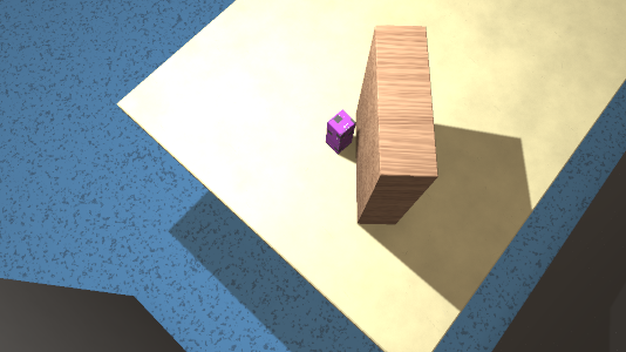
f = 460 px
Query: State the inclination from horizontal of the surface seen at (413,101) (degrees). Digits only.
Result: 0
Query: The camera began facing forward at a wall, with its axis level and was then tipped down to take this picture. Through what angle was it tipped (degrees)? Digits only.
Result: 73
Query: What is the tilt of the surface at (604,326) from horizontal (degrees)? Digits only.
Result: 90
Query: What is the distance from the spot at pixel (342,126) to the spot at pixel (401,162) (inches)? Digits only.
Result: 7
